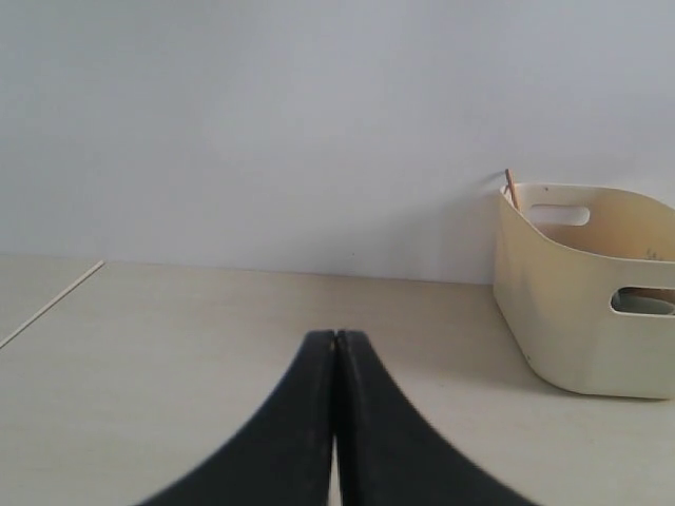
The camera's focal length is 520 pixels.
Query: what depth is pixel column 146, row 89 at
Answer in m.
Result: Around 0.612 meters.
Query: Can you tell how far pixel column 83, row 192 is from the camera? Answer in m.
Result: Pixel column 83, row 192 sits about 0.668 meters away.
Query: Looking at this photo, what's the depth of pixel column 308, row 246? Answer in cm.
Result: 67.4 centimeters or so.
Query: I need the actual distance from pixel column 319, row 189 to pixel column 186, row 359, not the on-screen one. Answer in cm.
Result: About 25.7 centimeters, straight-line.
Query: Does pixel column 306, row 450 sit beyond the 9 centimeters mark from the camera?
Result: no
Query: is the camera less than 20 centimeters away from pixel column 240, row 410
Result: no
